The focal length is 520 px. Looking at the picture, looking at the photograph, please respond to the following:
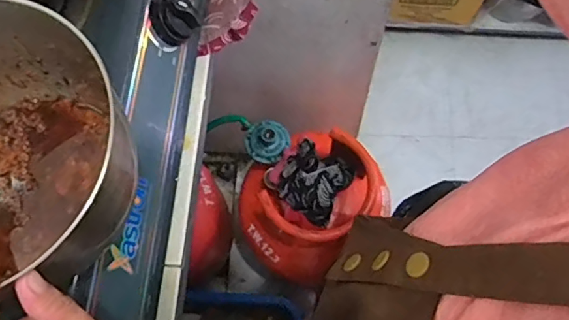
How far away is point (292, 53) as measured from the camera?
0.888 metres

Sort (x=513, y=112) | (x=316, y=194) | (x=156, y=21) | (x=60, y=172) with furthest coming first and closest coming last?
(x=513, y=112), (x=316, y=194), (x=156, y=21), (x=60, y=172)

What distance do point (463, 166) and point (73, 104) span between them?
1.171m

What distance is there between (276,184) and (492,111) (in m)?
0.777

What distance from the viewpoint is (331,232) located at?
32.86 inches

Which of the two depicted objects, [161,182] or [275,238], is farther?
[275,238]

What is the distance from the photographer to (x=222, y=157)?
147.5 centimetres

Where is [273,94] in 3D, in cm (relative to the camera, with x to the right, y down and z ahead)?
(-2.2, -13.2, 103.7)

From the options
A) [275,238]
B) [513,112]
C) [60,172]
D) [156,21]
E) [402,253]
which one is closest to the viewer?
[402,253]

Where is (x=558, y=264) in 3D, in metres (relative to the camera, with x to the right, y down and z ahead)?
(0.118, 0.045, 0.221)

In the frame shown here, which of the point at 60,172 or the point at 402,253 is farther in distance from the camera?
the point at 60,172

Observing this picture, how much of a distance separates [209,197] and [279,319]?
0.366m

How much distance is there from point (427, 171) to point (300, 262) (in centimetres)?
56.1

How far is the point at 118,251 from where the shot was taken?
0.447 meters

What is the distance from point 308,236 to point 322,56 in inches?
12.08

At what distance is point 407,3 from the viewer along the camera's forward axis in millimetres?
1385

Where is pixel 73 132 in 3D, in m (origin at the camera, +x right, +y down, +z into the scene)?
(-0.171, -0.022, 0.419)

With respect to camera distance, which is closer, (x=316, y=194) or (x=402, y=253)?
(x=402, y=253)

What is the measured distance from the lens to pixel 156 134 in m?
0.503

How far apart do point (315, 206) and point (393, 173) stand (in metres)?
0.539

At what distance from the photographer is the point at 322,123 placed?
109.0cm

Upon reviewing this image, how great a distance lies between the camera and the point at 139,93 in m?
0.493

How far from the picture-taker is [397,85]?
4.901 ft
